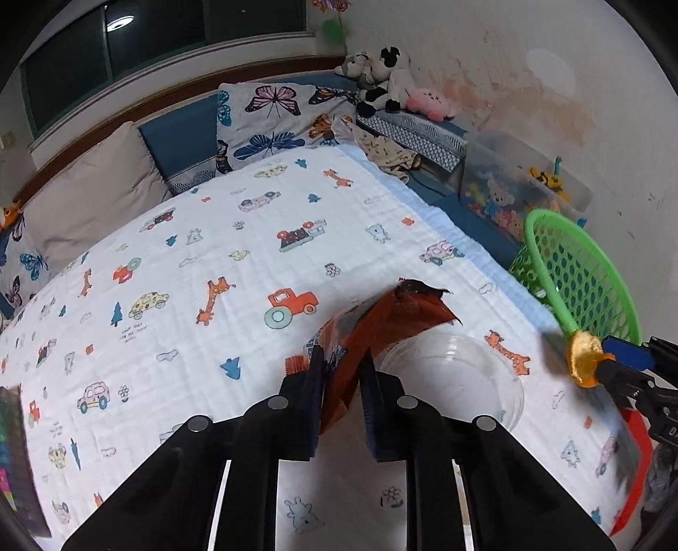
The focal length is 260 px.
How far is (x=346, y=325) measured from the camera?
119mm

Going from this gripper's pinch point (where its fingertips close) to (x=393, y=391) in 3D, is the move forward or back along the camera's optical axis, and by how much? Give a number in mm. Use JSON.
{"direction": "back", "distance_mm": 46}

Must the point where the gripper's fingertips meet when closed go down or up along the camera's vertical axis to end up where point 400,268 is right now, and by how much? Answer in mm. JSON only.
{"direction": "up", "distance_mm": 52}

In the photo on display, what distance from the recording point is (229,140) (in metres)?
0.797

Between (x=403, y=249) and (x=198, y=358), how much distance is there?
0.680 feet

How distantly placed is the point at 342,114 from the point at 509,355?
43.13 inches

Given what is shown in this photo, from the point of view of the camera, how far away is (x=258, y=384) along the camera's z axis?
0.168 metres

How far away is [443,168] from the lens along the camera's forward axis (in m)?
0.841

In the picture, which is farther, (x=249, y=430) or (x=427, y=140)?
(x=427, y=140)

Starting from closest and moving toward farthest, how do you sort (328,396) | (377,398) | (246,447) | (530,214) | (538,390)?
1. (246,447)
2. (377,398)
3. (328,396)
4. (538,390)
5. (530,214)

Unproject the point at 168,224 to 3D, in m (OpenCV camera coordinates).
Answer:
(-0.221, -0.082, 0.280)

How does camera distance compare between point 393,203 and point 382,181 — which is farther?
point 382,181

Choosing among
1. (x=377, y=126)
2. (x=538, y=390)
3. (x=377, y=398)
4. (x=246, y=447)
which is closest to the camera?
(x=246, y=447)

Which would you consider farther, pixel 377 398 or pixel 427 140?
pixel 427 140

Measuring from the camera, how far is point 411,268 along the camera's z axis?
23.2cm

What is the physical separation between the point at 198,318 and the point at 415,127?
103.1 cm

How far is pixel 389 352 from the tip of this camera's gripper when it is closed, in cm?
6.6

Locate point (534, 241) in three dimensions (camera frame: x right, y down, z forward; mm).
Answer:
(218, -52, 226)

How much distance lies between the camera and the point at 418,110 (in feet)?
2.840

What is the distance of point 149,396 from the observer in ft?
0.505

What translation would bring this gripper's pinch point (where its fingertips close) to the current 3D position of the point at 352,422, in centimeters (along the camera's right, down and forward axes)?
(1.0, 5.3, 2.3)

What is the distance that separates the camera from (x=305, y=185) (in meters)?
0.318

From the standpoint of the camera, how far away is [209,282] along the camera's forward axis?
0.222m

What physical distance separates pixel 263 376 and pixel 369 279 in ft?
0.387

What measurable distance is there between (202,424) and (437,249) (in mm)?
246

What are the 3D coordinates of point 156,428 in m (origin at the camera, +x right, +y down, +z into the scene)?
(-0.137, 0.106, 0.140)

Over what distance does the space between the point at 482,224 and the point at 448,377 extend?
737 millimetres
